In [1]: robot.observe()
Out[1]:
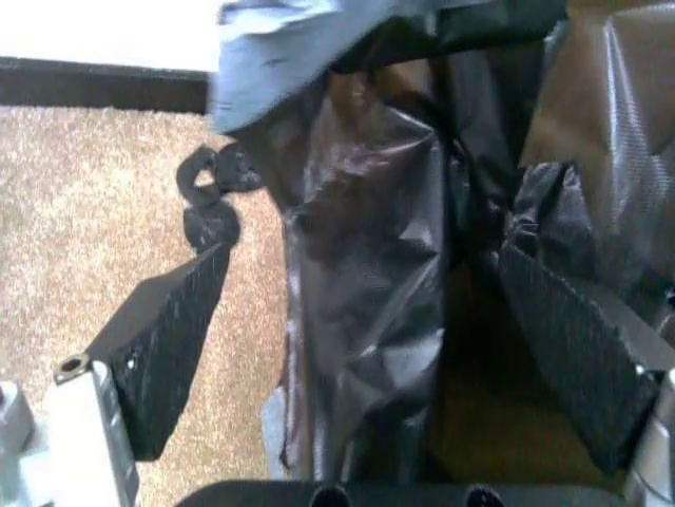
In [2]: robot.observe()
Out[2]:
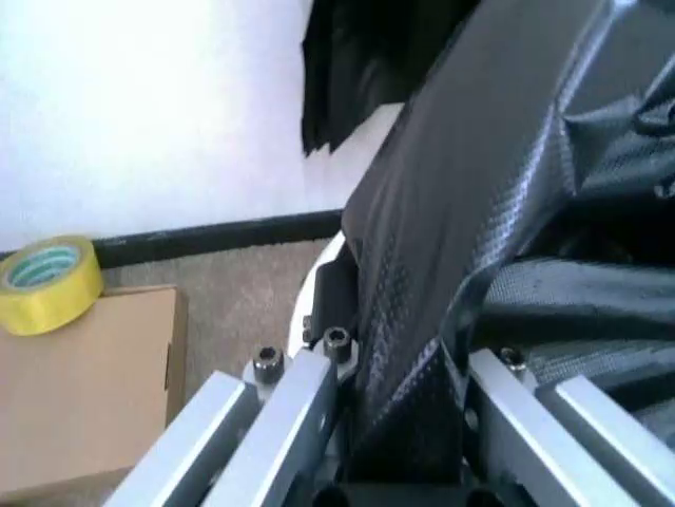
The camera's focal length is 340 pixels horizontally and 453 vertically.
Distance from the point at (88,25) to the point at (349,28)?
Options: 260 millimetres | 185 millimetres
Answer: 260 millimetres
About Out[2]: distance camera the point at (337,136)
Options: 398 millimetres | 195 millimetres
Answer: 398 millimetres
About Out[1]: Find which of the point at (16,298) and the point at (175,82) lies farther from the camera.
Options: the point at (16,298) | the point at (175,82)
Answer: the point at (175,82)
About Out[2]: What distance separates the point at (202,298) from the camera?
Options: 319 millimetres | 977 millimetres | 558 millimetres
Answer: 558 millimetres
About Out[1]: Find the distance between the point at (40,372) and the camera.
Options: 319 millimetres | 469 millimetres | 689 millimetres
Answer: 319 millimetres
